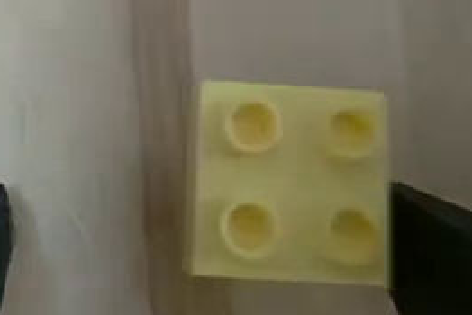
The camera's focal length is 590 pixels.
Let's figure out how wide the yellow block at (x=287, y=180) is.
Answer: I'd put it at 1.2 in.
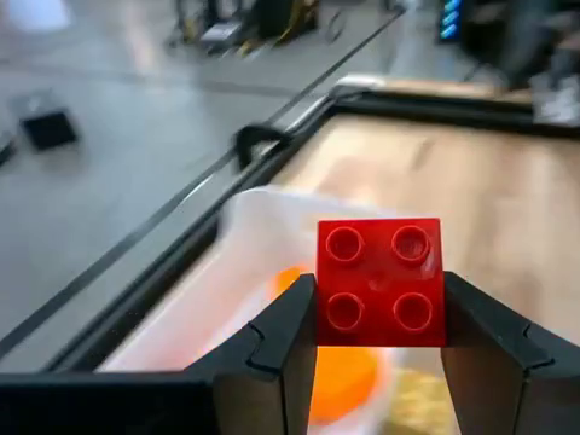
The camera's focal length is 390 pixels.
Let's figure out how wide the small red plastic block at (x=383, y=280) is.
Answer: I'd put it at 1.2 in.
